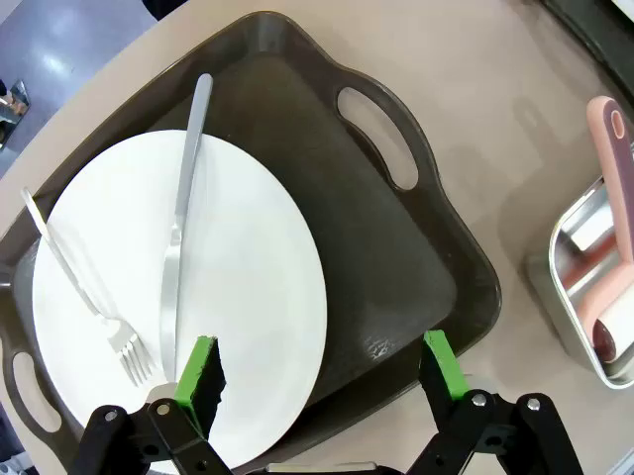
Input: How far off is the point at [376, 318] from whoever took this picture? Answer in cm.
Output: 22.8 cm, roughly.
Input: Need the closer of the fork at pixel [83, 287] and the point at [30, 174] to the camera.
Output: I'd say the fork at pixel [83, 287].
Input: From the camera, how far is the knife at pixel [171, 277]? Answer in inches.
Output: Depth: 9.2 in.
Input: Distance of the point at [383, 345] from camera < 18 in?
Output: yes
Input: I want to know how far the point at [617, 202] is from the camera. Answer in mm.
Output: Looks like 162 mm.
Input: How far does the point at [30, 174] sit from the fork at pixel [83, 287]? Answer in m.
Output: 0.161 m
